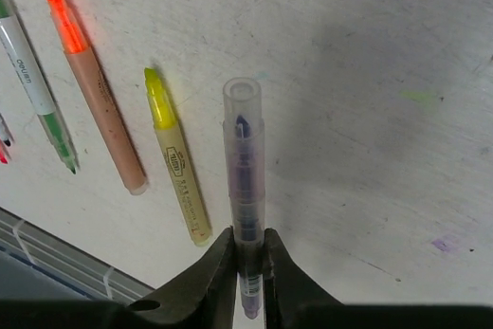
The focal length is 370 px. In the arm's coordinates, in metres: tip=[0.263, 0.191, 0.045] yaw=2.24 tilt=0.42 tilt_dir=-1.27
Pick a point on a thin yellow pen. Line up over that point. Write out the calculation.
Thin yellow pen: pixel (166, 124)
Going straight down, the gripper lands at: (281, 187)
Error right in the picture ≈ -0.052 m
Error up in the picture ≈ 0.027 m
Picture right, in the arm's axes = (cos(yaw), sin(yaw)) = (cos(2.24), sin(2.24)) = (-0.620, 0.784)
Picture up, in the arm's axes = (-sin(yaw), cos(yaw)) = (-0.784, -0.620)
Move = error right * picture right + error up * picture up = -0.052 * (-0.620, 0.784) + 0.027 * (-0.784, -0.620) = (0.011, -0.058) m
New position = tip + move = (0.263, 0.191) + (0.011, -0.058) = (0.274, 0.133) m
Length of the move = sqrt(0.011^2 + (-0.058)^2) = 0.059 m
Lined up already (within 0.02 m)? 0.059 >= 0.02, so no
